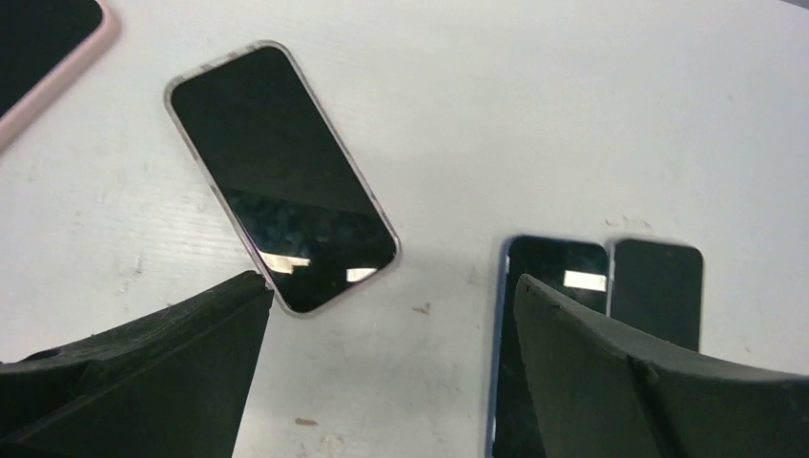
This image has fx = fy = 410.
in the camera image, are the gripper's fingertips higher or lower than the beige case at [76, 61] lower
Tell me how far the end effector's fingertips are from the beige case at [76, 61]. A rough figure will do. ~21 cm
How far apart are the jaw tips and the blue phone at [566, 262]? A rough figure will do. ~16 cm
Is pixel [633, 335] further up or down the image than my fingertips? down
